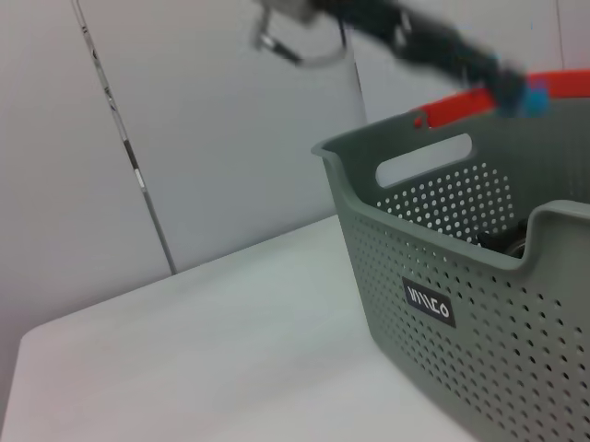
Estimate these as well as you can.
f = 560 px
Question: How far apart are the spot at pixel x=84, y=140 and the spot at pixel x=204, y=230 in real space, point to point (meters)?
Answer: 0.219

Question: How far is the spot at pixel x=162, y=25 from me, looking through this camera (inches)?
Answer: 30.9

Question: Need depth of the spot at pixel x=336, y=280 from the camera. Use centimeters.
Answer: 69.9

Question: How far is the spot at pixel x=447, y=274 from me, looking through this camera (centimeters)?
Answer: 34.3

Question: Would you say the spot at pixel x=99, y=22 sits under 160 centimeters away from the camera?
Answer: Yes.

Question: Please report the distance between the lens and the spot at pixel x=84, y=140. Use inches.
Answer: 31.1

